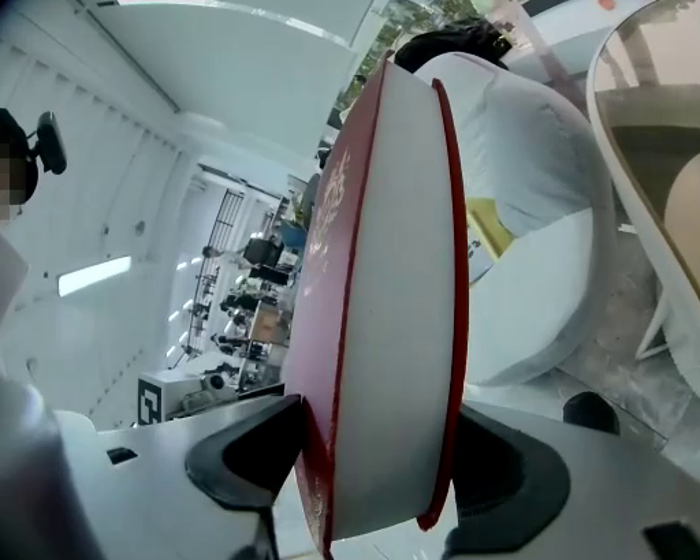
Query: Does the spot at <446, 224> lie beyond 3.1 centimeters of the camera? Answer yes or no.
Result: yes
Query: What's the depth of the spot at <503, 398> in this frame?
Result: 39.9 centimeters
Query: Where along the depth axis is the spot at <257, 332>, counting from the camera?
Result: 322.6 centimeters
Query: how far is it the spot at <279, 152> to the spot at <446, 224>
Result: 272.4 centimeters
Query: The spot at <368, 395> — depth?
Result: 6.0 centimeters
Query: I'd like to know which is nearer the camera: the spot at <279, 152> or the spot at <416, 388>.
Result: the spot at <416, 388>
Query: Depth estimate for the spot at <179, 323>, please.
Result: 463.7 centimeters
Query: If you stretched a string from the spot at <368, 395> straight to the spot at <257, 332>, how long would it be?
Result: 361.5 centimeters
